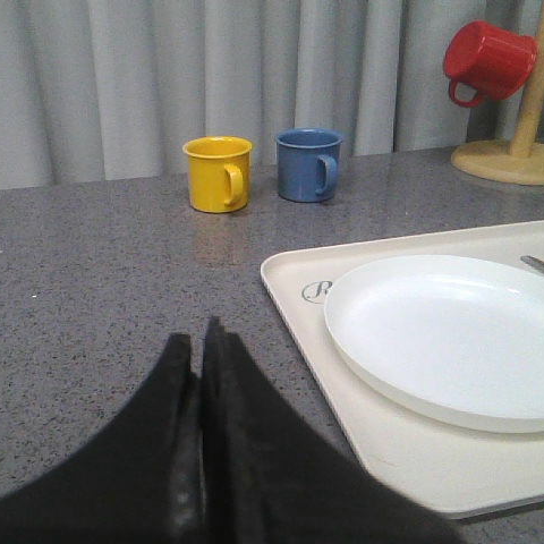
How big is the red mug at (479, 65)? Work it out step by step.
Actual span ≈ 9.2 cm
Edge pixels: (446, 55), (525, 80)
Apparent span = √((525 - 446)² + (80 - 55)²) = 83 px
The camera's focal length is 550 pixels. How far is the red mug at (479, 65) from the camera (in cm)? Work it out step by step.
Depth = focal length · actual span / apparent span = 550 · 9.2 / 83 = 61.0 cm
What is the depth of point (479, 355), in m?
0.37
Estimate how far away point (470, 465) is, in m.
0.29
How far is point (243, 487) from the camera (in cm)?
7.1
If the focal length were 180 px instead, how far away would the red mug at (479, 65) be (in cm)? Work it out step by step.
Depth = focal length · actual span / apparent span = 180 · 9.2 / 83 = 20.0 cm
